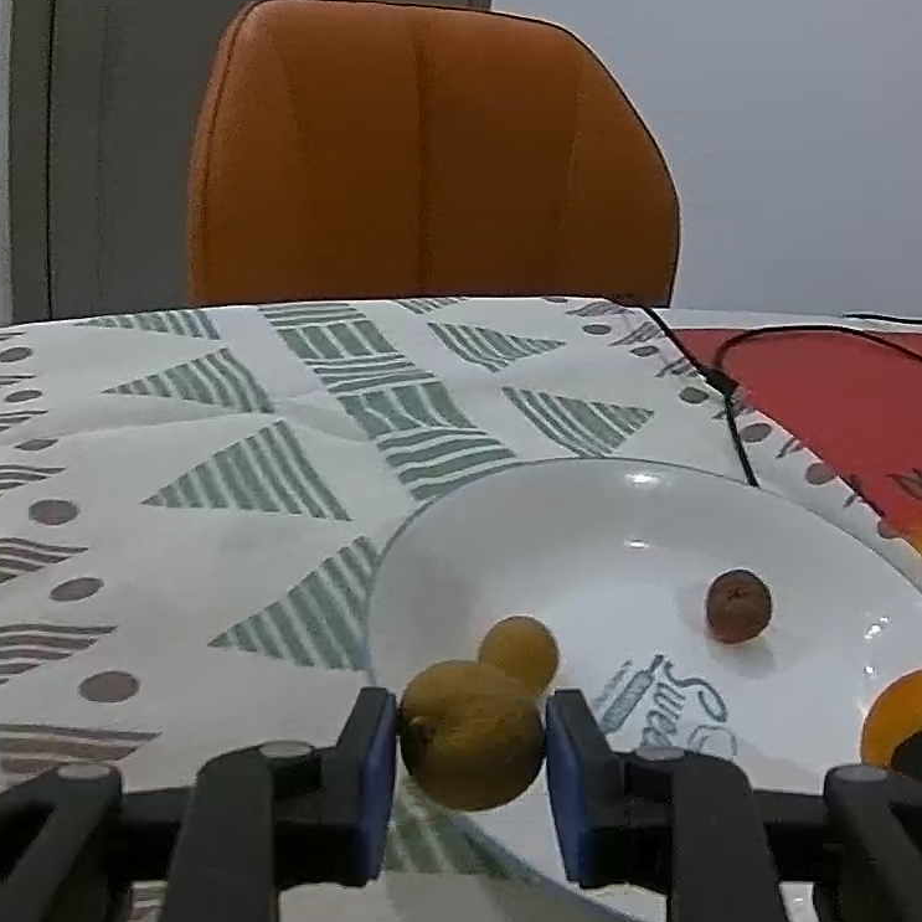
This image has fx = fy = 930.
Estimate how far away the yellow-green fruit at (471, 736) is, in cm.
14.5
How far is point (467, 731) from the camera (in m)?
0.13
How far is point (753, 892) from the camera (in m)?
0.07
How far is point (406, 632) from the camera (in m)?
0.27
